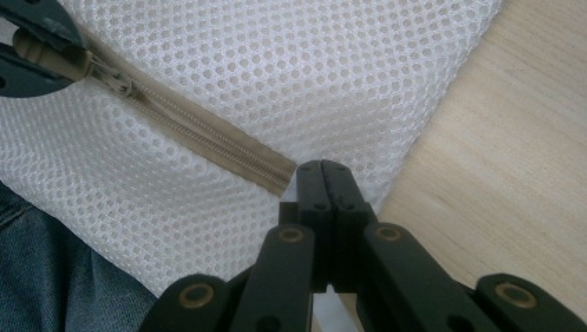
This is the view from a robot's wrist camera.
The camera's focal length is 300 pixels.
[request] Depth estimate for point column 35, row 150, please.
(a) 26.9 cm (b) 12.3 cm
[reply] (b) 12.3 cm
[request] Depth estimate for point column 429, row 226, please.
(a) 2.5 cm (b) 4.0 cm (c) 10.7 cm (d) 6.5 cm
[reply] (c) 10.7 cm
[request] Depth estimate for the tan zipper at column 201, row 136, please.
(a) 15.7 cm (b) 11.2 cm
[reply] (b) 11.2 cm
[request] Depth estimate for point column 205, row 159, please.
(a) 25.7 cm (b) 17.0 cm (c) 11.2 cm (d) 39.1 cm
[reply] (c) 11.2 cm
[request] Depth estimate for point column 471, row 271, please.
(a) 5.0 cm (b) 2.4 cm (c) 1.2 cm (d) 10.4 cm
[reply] (d) 10.4 cm
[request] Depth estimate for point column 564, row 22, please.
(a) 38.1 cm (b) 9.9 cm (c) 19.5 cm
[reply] (b) 9.9 cm
